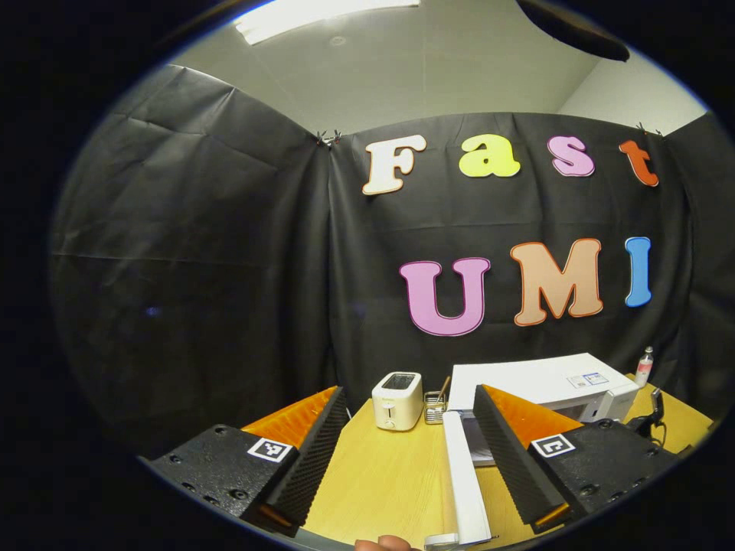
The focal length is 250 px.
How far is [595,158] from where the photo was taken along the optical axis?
52.0 centimetres

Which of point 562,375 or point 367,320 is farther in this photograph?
point 367,320

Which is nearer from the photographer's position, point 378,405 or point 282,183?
point 378,405

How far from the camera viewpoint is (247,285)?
0.640 m

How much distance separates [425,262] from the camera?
809 millimetres

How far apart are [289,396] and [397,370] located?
0.409 meters

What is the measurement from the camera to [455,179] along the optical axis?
0.780 metres

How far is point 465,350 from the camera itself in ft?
2.417

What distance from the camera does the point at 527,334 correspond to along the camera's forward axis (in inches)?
25.59

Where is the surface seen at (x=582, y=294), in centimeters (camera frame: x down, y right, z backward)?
(6.8, 69.4, -57.0)

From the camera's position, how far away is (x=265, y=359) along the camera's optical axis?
644mm

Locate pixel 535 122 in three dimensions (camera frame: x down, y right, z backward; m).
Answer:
(-0.751, 0.663, -0.648)

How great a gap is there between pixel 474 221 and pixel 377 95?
3.727 ft

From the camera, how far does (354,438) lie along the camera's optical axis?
1.847 feet

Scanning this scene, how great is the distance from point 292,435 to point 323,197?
986 mm

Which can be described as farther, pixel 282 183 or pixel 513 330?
pixel 282 183

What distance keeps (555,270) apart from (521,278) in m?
0.124

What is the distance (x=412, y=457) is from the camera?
0.454 meters

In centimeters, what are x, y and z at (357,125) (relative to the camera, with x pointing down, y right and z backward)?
(-94.4, -9.6, -112.2)

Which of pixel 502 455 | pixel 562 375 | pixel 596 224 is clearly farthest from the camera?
pixel 596 224

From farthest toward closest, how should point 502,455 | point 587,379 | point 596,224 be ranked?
point 596,224
point 587,379
point 502,455

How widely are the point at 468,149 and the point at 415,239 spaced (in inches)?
18.30

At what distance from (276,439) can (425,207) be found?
0.859 meters
